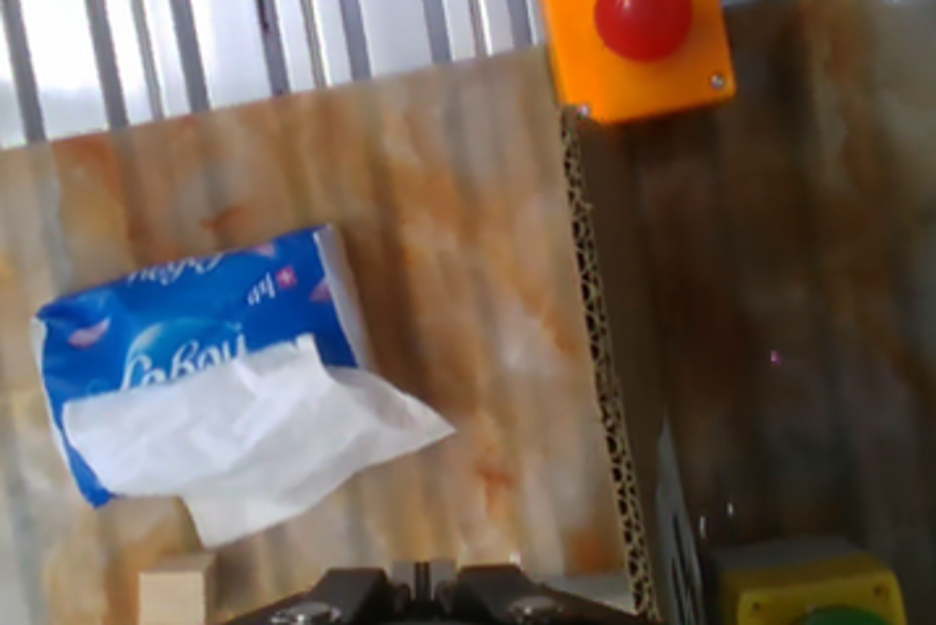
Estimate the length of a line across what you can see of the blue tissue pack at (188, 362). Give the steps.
Real size ≈ 14.3 cm
Edges: (52, 411), (358, 303)
Apparent size = √((358 − 52)² + (411 − 303)²) = 324 px
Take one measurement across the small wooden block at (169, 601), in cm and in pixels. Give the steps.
Real size ≈ 3.4 cm
Edges: (139, 601), (213, 601)
Apparent size = 213 − 139 = 74 px
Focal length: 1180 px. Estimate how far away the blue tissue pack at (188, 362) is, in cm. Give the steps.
Distance from the camera = focal length × real size ÷ apparent size = 1180 × 14.3 ÷ 324 = 52.1 cm
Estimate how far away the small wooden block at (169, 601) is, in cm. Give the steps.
Distance from the camera = focal length × real size ÷ apparent size = 1180 × 3.4 ÷ 74 = 54.2 cm
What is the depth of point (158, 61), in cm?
56.7
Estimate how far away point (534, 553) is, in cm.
57.8
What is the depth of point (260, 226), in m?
0.570
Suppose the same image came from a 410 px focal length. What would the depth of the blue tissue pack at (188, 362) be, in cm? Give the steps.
Distance from the camera = focal length × real size ÷ apparent size = 410 × 14.3 ÷ 324 = 18.1 cm
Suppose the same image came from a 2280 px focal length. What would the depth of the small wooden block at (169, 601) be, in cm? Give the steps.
Distance from the camera = focal length × real size ÷ apparent size = 2280 × 3.4 ÷ 74 = 104.8 cm
